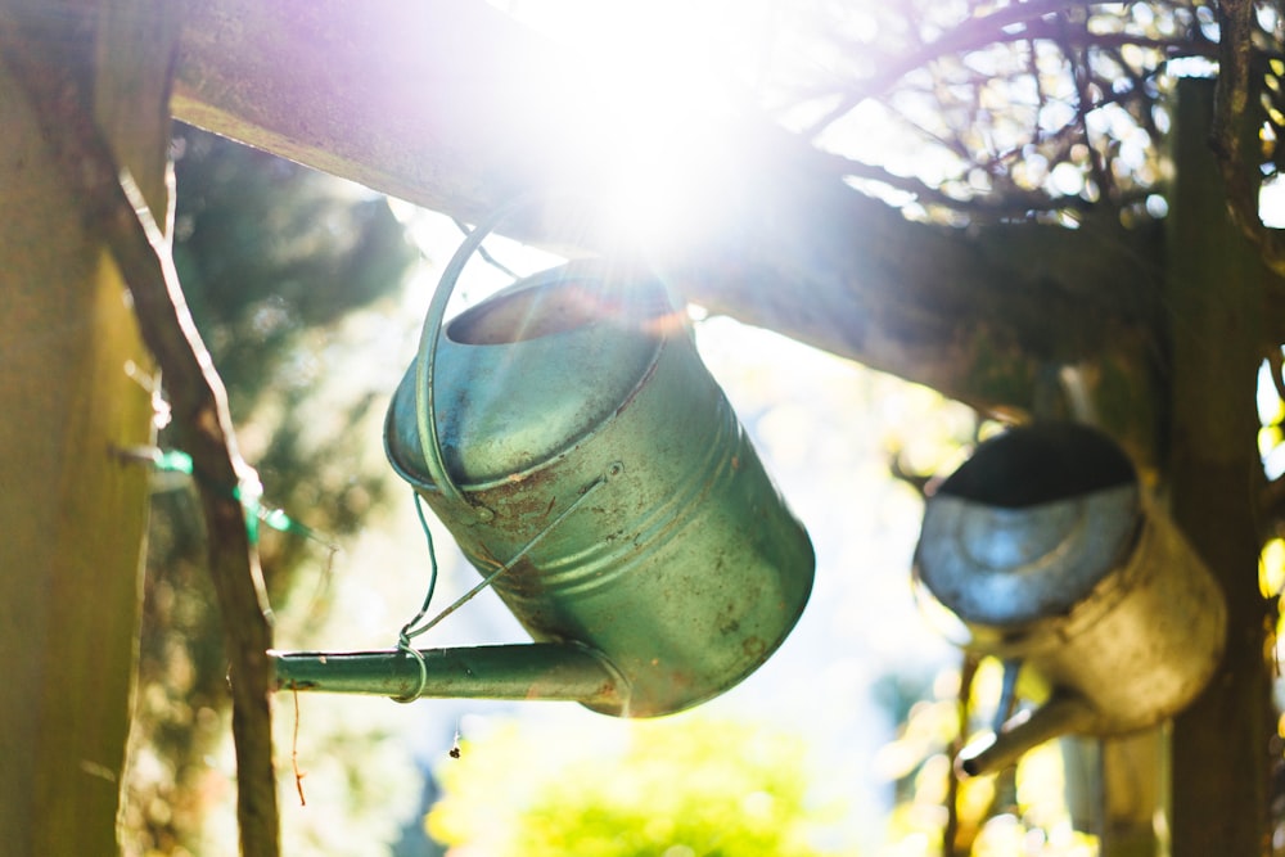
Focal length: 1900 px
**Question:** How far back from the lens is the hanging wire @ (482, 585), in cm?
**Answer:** Approximately 128 centimeters.

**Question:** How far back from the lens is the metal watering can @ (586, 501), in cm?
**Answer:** Approximately 131 centimeters.

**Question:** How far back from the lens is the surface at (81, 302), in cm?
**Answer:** Approximately 126 centimeters.

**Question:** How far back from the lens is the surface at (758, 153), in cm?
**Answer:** Approximately 176 centimeters.

